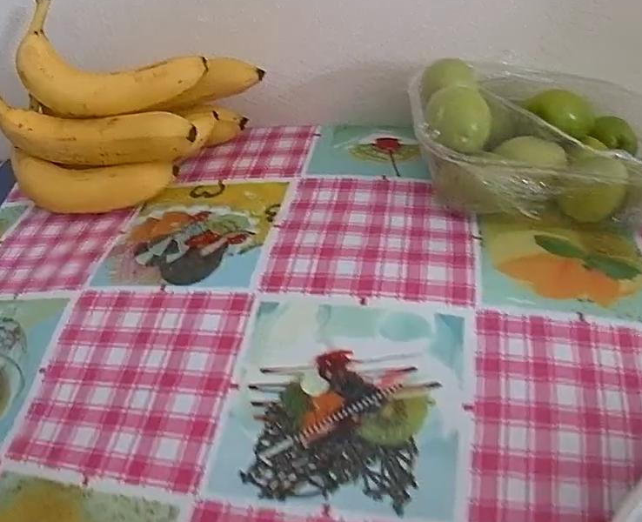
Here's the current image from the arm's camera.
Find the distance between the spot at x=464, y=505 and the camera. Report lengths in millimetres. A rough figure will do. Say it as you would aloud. two hundred nine millimetres
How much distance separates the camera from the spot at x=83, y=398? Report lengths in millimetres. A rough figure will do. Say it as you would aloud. two hundred seventy-five millimetres
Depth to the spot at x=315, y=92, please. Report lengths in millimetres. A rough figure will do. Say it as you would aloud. four hundred forty-seven millimetres
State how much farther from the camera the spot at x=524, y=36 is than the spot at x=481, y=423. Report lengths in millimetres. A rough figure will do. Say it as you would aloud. one hundred forty-two millimetres
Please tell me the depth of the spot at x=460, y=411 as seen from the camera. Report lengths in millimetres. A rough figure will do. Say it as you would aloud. two hundred forty-three millimetres
